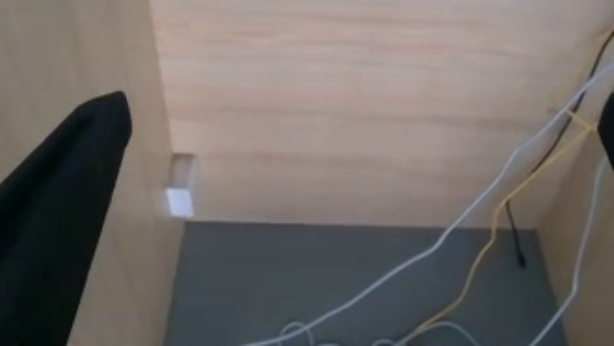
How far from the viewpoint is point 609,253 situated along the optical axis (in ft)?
3.006

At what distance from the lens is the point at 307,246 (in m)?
1.103

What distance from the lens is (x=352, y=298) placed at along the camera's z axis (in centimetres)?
105.6

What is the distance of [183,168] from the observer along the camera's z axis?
938 millimetres

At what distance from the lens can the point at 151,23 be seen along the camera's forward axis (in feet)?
2.363

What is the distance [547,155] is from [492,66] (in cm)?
24.1

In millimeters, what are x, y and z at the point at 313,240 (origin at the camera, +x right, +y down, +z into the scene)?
(13, 125, 1110)

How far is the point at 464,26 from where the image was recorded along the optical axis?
2.545 feet

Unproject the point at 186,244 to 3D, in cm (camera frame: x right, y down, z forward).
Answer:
(-21.2, 12.9, 109.5)

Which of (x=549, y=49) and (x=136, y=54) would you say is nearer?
(x=136, y=54)

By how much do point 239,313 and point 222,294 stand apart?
4.4cm

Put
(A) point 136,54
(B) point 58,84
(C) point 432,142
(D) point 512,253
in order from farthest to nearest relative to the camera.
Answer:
1. (D) point 512,253
2. (C) point 432,142
3. (A) point 136,54
4. (B) point 58,84

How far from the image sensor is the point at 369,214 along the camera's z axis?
110.6 centimetres

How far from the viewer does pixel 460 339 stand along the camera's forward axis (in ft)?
3.378

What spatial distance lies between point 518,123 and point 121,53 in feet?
2.002

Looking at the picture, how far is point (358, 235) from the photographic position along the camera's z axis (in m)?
1.119

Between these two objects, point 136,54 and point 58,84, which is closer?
point 58,84

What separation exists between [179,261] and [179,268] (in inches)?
0.51

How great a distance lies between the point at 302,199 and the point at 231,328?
24.1cm

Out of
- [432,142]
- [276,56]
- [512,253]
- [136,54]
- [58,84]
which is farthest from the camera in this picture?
[512,253]

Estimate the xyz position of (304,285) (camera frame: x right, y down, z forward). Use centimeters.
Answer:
(-0.4, 19.6, 106.4)

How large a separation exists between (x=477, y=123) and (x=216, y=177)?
0.421 m

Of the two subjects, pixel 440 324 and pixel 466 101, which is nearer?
pixel 466 101
